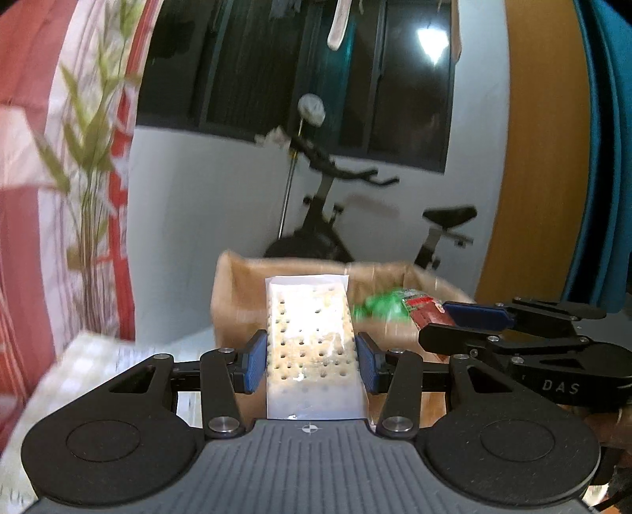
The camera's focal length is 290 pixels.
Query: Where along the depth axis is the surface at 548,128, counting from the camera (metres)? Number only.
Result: 0.60
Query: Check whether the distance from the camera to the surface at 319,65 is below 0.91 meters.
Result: nope
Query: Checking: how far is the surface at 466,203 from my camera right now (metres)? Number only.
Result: 1.30
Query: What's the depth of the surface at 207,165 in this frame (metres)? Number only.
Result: 1.24
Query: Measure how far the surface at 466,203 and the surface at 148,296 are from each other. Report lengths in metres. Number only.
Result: 1.54
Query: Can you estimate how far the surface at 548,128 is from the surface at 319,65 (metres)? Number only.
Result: 1.66
